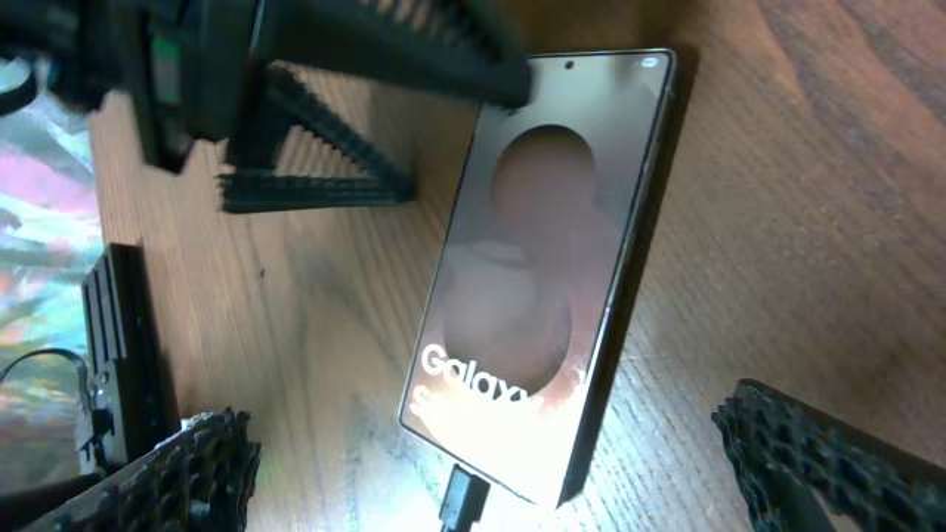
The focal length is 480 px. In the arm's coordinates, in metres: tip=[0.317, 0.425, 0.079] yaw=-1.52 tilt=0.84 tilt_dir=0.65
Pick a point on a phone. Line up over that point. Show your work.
Phone: at (563, 152)
Spot straight below the gripper: (601, 413)
Gap right in the image ≈ -0.003 m
Gap up in the image ≈ 0.091 m
Image right, in the arm's axes = (cos(yaw), sin(yaw)) = (cos(-1.52), sin(-1.52)) = (0.051, -0.999)
Image up, in the arm's axes = (-sin(yaw), cos(yaw)) = (0.999, 0.051)
Move = gap right × image right + gap up × image up = -0.003 × (0.051, -0.999) + 0.091 × (0.999, 0.051) = (0.091, 0.008) m
New position = tip + move = (0.317, 0.425) + (0.091, 0.008) = (0.408, 0.433) m
Length of the move = √(0.091² + 0.008²) = 0.091 m
Lined up already (within 0.02 m)? 0.091 ≥ 0.02, so no
